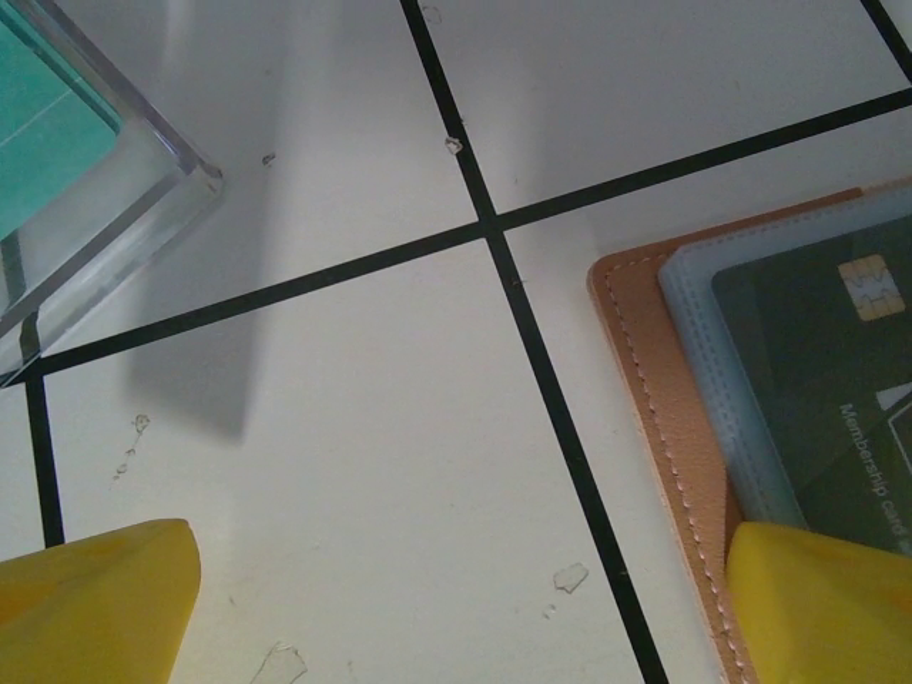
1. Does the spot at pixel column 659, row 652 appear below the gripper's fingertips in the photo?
yes
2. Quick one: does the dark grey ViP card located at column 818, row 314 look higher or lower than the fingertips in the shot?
higher
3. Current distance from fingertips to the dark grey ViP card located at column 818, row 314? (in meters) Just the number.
0.075
